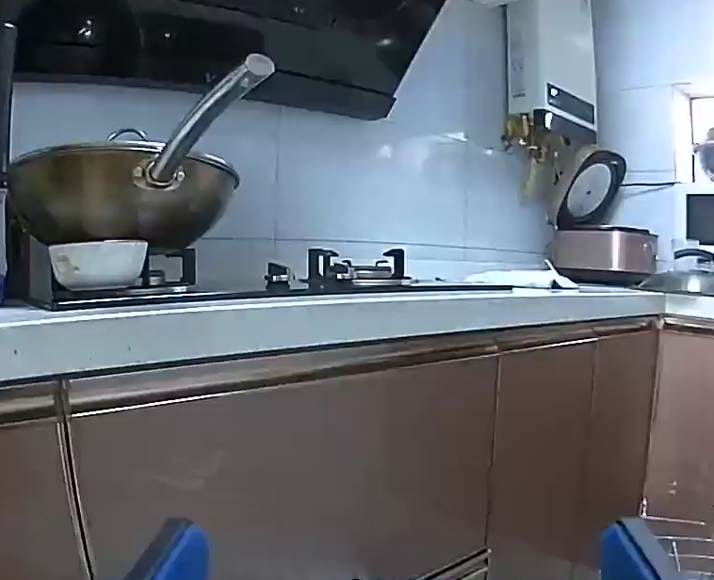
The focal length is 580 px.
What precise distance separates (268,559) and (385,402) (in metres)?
0.221

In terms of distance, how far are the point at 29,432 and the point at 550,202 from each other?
1.677 meters

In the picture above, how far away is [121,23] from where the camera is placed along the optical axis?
86.4 cm

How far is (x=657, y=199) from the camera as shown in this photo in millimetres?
1690

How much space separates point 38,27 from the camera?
2.577 feet

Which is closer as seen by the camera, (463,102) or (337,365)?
(337,365)

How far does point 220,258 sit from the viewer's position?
1.143 metres

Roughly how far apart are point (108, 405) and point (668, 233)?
1.726 metres

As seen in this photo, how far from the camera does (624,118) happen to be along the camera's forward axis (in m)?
1.763

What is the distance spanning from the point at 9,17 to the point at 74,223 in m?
0.453

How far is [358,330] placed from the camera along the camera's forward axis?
0.615 meters

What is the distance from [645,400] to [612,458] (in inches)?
6.80

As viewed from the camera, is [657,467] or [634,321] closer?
[634,321]

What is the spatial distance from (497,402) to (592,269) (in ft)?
3.128

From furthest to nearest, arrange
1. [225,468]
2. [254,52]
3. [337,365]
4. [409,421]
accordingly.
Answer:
[254,52] → [409,421] → [337,365] → [225,468]

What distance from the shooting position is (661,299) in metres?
1.131

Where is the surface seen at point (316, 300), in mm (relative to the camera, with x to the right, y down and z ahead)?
(-41, 11, 594)

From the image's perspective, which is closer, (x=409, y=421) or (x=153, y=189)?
(x=153, y=189)

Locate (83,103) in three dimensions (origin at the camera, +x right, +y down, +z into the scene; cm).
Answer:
(-50.3, -35.4, 94.2)

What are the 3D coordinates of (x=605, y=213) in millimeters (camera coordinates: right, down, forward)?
(812, -272, 1783)

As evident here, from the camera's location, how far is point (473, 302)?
72.9cm

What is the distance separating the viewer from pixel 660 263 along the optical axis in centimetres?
163.7

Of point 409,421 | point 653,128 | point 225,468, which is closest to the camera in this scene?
point 225,468
